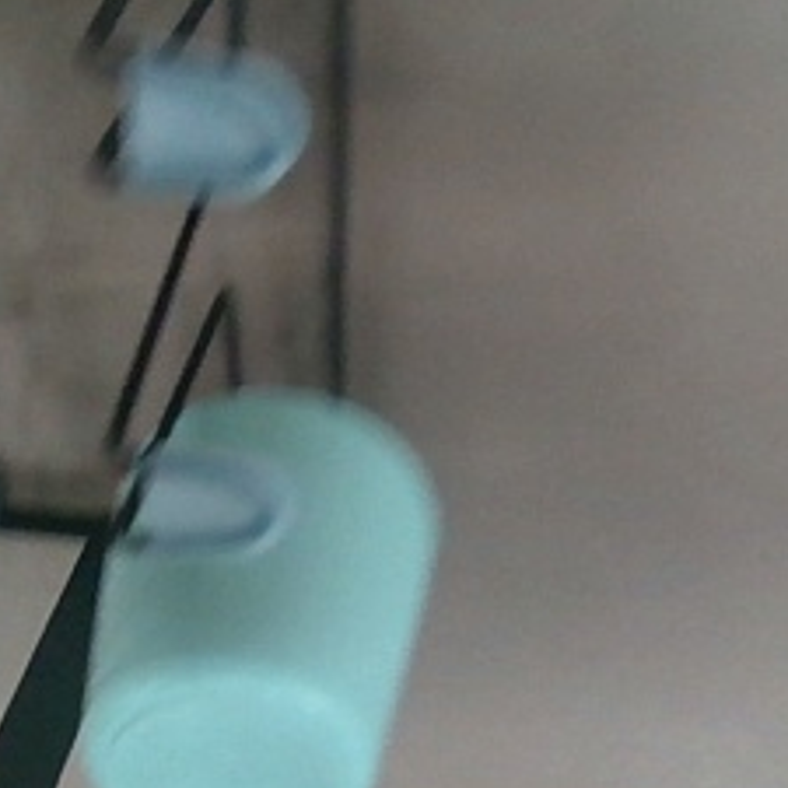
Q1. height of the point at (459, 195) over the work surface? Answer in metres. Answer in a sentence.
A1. Measured up from the work surface, the point at (459, 195) is at 0.000 m.

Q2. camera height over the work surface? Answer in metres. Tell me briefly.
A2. The camera is 0.340 m above the work surface.

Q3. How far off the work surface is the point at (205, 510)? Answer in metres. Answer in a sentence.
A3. Measured up from the work surface, the point at (205, 510) is at 0.152 m.

